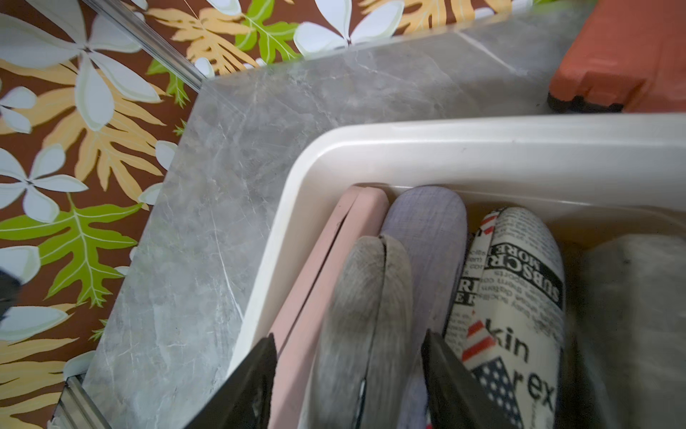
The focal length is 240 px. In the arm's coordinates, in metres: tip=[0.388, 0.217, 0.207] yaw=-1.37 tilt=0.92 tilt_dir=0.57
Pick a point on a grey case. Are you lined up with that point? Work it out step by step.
Grey case: at (364, 297)
Spot straight below the gripper: (346, 350)
Gap right in the image ~ 0.009 m
Gap up in the image ~ 0.020 m
Image right, in the arm's axes = (cos(yaw), sin(yaw)) = (cos(-1.37), sin(-1.37)) = (0.199, -0.980)
Image up, in the arm's axes = (-sin(yaw), cos(yaw)) = (0.980, 0.199)
Move = gap right * image right + gap up * image up = 0.009 * (0.199, -0.980) + 0.020 * (0.980, 0.199) = (0.021, -0.005) m
Target = tip + move = (0.388, 0.217) + (0.021, -0.005) = (0.409, 0.212) m
Length of the move = sqrt(0.021**2 + (-0.005)**2) = 0.022 m
Lined up (within 0.02 m)? 0.022 >= 0.02, so no
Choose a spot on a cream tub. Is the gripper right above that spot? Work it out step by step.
Cream tub: at (483, 148)
Spot straight below the gripper: (346, 350)
Gap right in the image ~ 0.065 m
Gap up in the image ~ 0.085 m
Image right, in the arm's axes = (cos(yaw), sin(yaw)) = (cos(-1.37), sin(-1.37)) = (0.199, -0.980)
Image up, in the arm's axes = (-sin(yaw), cos(yaw)) = (0.980, 0.199)
Move = gap right * image right + gap up * image up = 0.065 * (0.199, -0.980) + 0.085 * (0.980, 0.199) = (0.096, -0.047) m
Target = tip + move = (0.388, 0.217) + (0.096, -0.047) = (0.484, 0.170) m
Length of the move = sqrt(0.096**2 + (-0.047)**2) = 0.107 m
Lined up (within 0.02 m)? 0.107 >= 0.02, so no
